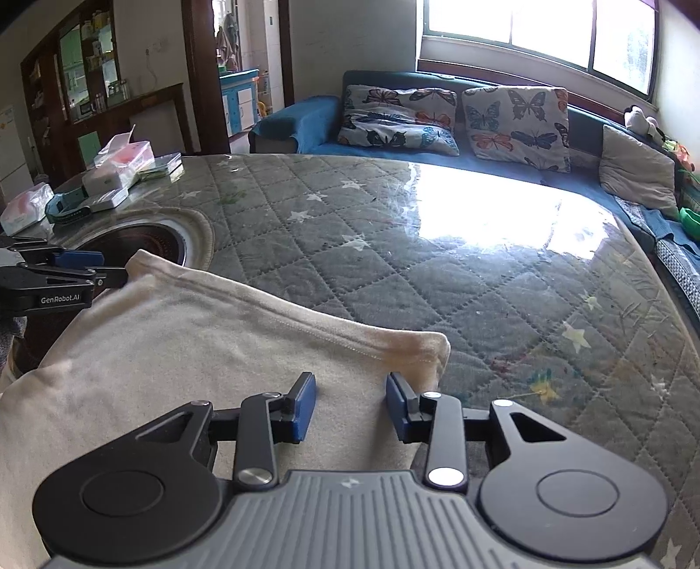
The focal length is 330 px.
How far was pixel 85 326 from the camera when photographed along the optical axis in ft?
0.660

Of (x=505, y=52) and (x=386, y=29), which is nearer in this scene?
(x=386, y=29)

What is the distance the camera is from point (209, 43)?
5.452ft

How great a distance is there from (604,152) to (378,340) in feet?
6.561

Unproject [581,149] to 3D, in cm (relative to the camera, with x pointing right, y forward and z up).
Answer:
(130.8, 134.1, 87.5)

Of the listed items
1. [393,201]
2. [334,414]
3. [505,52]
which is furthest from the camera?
[505,52]

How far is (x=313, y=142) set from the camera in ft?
4.293

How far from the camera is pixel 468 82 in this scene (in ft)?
4.546

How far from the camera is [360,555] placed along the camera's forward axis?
3.5cm

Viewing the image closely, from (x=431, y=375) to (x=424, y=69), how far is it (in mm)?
2208

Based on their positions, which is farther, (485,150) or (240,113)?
(240,113)

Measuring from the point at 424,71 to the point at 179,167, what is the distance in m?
1.926

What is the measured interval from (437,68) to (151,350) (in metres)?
2.254

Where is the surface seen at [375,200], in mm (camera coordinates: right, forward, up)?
(26, 330, 109)

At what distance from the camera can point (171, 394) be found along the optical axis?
16.3 centimetres

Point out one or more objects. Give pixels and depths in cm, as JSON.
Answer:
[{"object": "quilted grey table cover", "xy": [393, 245], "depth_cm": 27.1}, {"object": "hob", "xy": [144, 238], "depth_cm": 30.2}, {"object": "cream garment", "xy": [196, 345], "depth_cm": 18.9}]

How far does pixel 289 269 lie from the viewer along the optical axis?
0.818ft

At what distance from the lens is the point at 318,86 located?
1.677 meters
